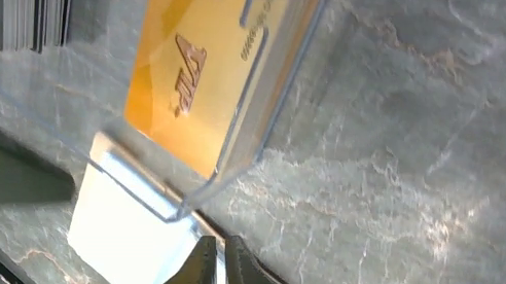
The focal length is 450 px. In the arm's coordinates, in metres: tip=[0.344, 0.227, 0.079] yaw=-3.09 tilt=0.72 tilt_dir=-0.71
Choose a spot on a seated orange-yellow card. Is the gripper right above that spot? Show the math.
Seated orange-yellow card: pixel (195, 49)
Where the gripper would land: (305, 177)
Offset right in the image: about -0.036 m
Offset up in the image: about 0.057 m
Image right, in the arm's axes = (cos(yaw), sin(yaw)) = (cos(-3.09), sin(-3.09)) = (-0.999, -0.052)
Image up, in the arm's axes = (-sin(yaw), cos(yaw)) = (0.052, -0.999)
Move = offset right * image right + offset up * image up = -0.036 * (-0.999, -0.052) + 0.057 * (0.052, -0.999) = (0.039, -0.055) m
Goal = tip + move = (0.344, 0.227) + (0.039, -0.055) = (0.383, 0.172) m
Length of the move = sqrt(0.039^2 + (-0.055)^2) = 0.067 m
Lined up (within 0.02 m)? 0.067 >= 0.02, so no
